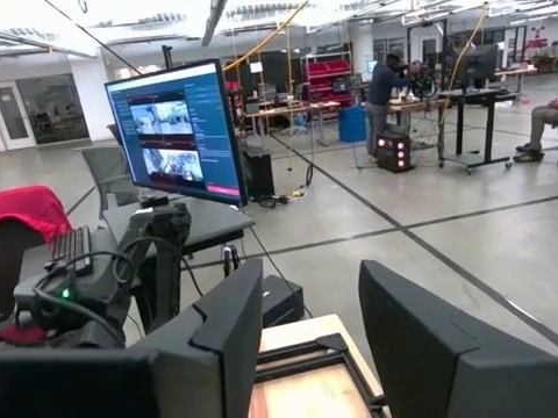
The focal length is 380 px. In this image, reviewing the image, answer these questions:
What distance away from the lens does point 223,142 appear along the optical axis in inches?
43.01

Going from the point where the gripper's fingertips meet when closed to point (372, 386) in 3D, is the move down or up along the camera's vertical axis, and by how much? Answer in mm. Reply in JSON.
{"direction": "down", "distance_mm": 347}

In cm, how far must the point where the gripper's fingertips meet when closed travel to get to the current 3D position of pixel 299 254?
317.9

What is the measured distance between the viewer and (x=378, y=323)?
0.090 metres

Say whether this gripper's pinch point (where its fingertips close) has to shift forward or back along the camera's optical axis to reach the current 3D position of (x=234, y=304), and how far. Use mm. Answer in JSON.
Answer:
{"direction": "back", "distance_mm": 33}

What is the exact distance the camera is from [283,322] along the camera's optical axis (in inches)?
85.31

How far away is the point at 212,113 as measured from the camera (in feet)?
3.541

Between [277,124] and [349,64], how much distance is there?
1.540m

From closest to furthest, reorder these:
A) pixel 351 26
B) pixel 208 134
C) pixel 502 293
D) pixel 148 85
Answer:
pixel 208 134
pixel 148 85
pixel 502 293
pixel 351 26

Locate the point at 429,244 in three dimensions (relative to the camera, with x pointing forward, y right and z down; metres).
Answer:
(3.175, 1.265, 0.299)

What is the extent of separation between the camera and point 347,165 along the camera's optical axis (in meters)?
5.657

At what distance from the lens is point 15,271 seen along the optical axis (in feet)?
5.134

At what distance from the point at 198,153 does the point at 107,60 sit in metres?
4.967

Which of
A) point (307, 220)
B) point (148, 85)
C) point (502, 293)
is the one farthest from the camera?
point (307, 220)

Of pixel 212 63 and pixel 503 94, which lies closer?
pixel 212 63

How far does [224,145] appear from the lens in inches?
43.03

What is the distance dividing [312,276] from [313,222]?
1042 mm

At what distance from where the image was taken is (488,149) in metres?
4.814

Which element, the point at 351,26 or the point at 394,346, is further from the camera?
the point at 351,26

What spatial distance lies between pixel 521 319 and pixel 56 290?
97.90 inches

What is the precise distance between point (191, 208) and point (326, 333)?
827 mm

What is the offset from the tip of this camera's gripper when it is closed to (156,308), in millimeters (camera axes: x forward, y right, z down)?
(678, -267, 190)

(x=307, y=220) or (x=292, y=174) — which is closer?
(x=307, y=220)

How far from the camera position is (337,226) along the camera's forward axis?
369.5 cm

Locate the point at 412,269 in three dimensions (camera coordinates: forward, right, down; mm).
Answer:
(2848, 1004, 461)

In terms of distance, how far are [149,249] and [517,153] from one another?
17.710ft

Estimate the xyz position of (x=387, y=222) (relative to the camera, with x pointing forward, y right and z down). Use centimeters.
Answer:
(369.1, 106.0, 13.1)
